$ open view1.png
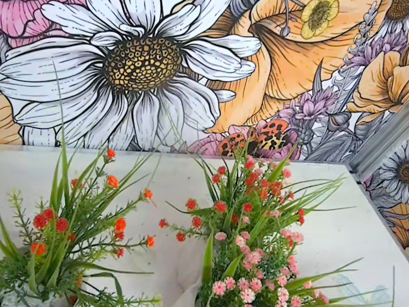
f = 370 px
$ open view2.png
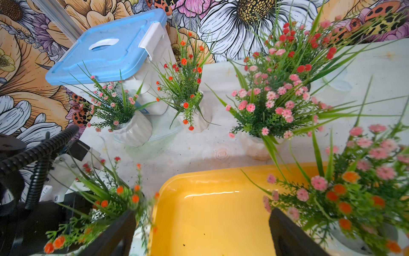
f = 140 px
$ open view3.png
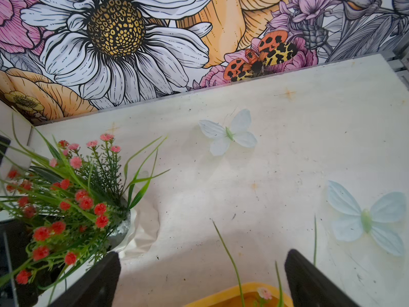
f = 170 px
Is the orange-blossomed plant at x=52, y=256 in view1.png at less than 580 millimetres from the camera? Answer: yes
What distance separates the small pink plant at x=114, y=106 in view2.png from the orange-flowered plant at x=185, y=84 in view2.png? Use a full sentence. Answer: Between the small pink plant at x=114, y=106 in view2.png and the orange-flowered plant at x=185, y=84 in view2.png, the distance is 171 millimetres.
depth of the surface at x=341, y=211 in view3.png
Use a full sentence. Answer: The scene depth at the surface at x=341, y=211 in view3.png is 258 millimetres.
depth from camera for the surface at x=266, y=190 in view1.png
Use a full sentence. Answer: Along the camera's viewing axis, the surface at x=266, y=190 in view1.png is 376 millimetres out.
